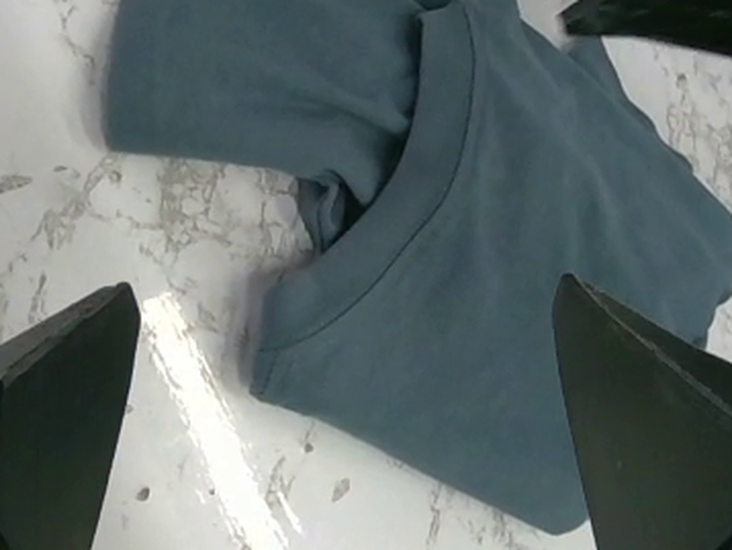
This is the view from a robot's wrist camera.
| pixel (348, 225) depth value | 347 millimeters |
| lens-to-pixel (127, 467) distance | 303 millimeters |
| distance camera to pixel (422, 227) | 347 millimeters |
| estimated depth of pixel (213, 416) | 323 millimeters |
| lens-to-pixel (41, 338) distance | 114 millimeters |
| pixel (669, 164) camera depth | 433 millimeters |
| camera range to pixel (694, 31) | 315 millimeters |
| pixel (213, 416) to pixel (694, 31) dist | 246 millimeters |
